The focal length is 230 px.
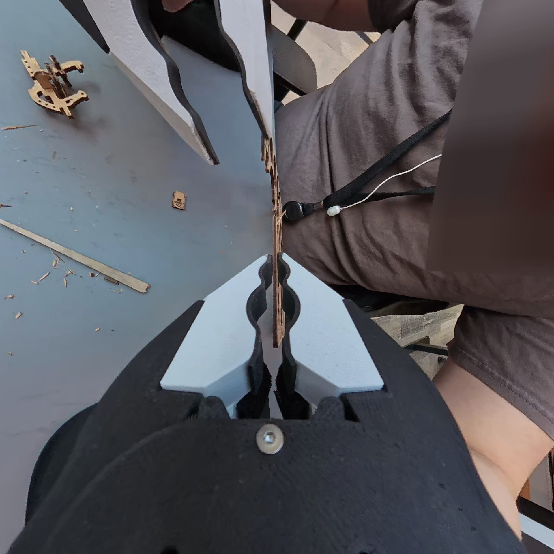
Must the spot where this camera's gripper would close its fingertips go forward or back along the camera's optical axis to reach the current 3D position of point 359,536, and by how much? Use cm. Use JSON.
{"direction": "back", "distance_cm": 11.5}

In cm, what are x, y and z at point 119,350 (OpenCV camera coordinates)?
(-12.7, 5.9, 18.7)

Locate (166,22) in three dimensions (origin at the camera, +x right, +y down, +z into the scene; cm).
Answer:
(-9.9, -22.7, 20.7)

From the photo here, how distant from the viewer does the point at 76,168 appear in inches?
6.87

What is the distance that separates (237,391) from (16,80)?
0.250 m

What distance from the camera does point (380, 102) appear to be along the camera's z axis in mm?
257

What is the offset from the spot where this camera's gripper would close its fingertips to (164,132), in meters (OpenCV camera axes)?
(-0.102, -0.118, 0.060)

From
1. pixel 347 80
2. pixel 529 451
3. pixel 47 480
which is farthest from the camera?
pixel 347 80

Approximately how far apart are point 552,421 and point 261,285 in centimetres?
30.2

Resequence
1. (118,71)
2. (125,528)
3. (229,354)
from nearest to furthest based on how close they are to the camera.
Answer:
(125,528) < (229,354) < (118,71)

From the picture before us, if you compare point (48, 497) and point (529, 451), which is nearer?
point (48, 497)

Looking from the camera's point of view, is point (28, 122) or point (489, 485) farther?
point (489, 485)

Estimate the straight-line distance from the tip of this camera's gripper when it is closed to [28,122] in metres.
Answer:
0.194

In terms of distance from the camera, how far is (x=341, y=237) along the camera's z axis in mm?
332

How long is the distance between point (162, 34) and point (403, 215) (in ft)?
0.988

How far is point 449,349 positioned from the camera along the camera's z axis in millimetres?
293

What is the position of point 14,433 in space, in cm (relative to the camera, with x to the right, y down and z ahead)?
(-17.1, 10.2, 15.1)

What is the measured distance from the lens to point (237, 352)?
0.074m

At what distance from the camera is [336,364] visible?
7.0cm

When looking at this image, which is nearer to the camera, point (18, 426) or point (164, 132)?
point (18, 426)

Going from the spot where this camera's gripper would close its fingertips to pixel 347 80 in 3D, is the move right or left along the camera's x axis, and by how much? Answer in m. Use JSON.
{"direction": "right", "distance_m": 0.087}

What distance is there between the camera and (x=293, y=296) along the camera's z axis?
98mm

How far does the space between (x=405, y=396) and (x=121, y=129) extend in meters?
0.259

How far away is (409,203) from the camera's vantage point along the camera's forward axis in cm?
26.4

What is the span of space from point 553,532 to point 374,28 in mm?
766

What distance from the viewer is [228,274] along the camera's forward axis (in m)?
0.246

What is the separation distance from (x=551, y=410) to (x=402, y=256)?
19.0 centimetres
